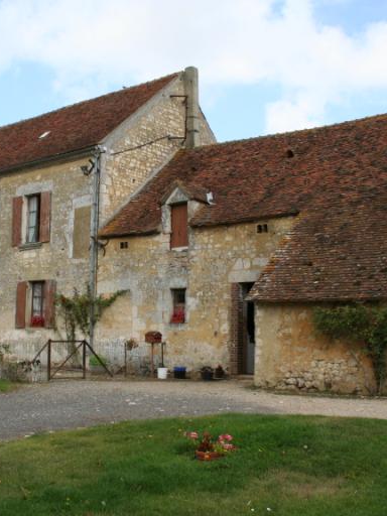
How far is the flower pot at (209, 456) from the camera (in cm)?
712.5
